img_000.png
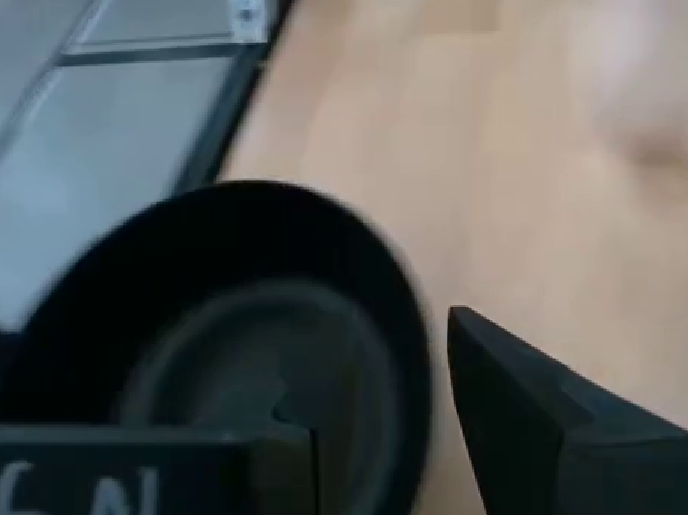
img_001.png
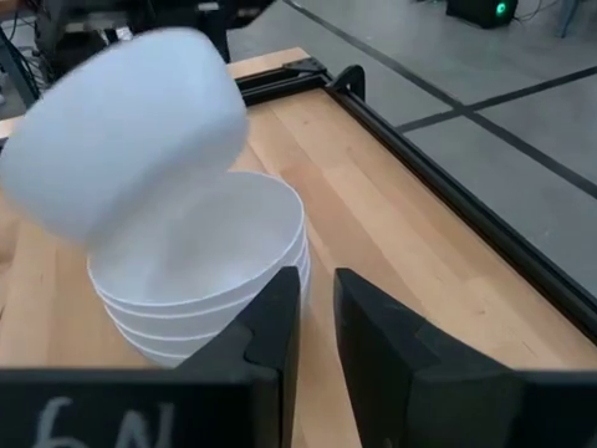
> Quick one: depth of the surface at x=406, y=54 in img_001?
111.2 in.
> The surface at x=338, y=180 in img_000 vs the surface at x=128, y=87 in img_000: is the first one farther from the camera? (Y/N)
N.
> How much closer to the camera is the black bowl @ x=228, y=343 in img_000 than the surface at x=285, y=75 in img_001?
18.8 in.
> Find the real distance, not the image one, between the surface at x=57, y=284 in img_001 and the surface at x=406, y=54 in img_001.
114.0 in.
